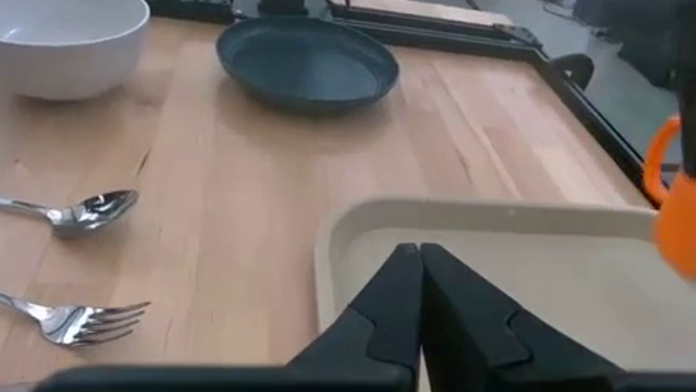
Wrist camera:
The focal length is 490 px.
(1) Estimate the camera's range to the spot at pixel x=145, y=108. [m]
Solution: Maybe 0.460 meters.
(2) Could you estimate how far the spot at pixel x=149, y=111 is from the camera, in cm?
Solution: 45.7 centimeters from the camera.
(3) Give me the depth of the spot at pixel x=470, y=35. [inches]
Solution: The camera is 27.6 inches from the spot at pixel x=470, y=35.
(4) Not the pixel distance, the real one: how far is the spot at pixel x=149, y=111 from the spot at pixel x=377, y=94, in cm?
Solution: Roughly 21.8 centimeters.
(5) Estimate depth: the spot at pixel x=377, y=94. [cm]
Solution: I'd say 50.1 centimeters.
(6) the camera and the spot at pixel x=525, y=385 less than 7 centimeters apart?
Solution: Yes
